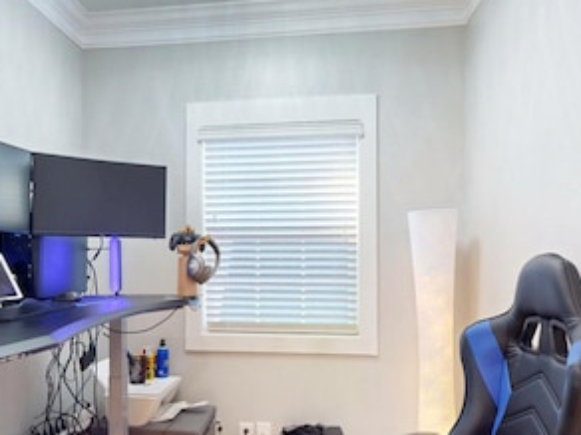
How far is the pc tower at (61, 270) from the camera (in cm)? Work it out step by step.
Edge pixels: (60, 236), (60, 296)
True span: about 25.3 cm
Apparent span = 296 - 236 = 60 px
Focal length: about 490 px
Distance = focal length * true span / apparent span = 490 * 25.3 / 60 = 206.6 cm
